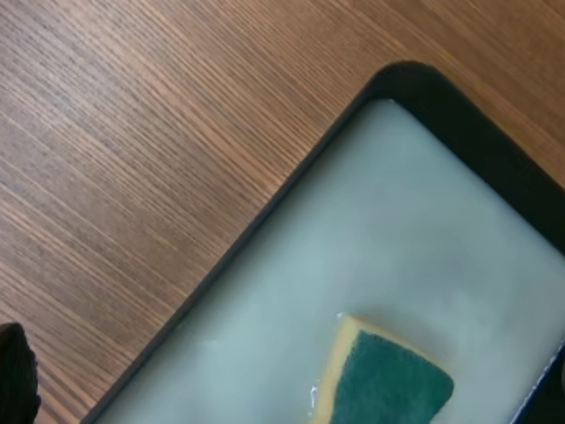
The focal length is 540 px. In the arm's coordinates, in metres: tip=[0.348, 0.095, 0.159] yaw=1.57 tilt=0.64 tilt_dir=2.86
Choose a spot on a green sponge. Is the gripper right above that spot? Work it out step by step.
Green sponge: at (386, 390)
Spot straight below the gripper: (227, 284)
Error right in the picture ≈ 0.071 m
Error up in the picture ≈ -0.045 m
Picture right, in the arm's axes = (cos(yaw), sin(yaw)) = (cos(1.57), sin(1.57)) = (0.001, 1.000)
Picture up, in the arm's axes = (-sin(yaw), cos(yaw)) = (-1.000, 0.001)
Move = error right × picture right + error up × picture up = 0.071 × (0.001, 1.000) + (-0.045) × (-1.000, 0.001) = (0.045, 0.071) m
New position = tip + move = (0.348, 0.095) + (0.045, 0.071) = (0.393, 0.166) m
Distance to move = √(0.045² + 0.071²) = 0.084 m
Lined up (within 0.02 m)? 0.084 ≥ 0.02, so no
